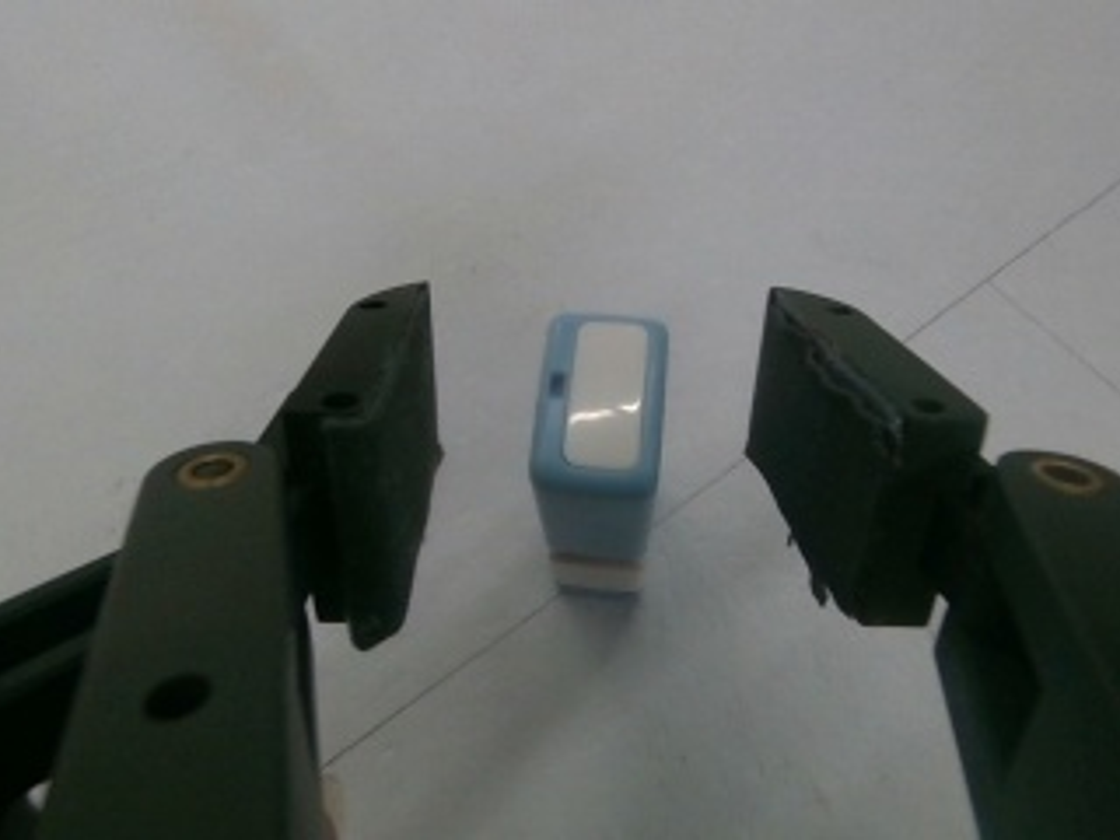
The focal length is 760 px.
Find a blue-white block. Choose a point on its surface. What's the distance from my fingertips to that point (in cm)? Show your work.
Where the fingertips would meet: at (579, 387), depth: about 10.8 cm
Blue-white block: at (600, 404), depth: about 8.3 cm
Forward = object depth - fingertip depth = 8.3 - 10.8 = -2.5 cm
Right of the fingertips: about 0.1 cm
Down from the fingertips: about 0.3 cm
Distance = sqrt(forward^2 + right^2 + down^2) = sqrt((-2.5)^2 + 0.1^2 + 0.3^2) = 2.5 cm
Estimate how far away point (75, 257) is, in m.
0.17
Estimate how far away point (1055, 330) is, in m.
0.15
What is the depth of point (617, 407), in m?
0.08
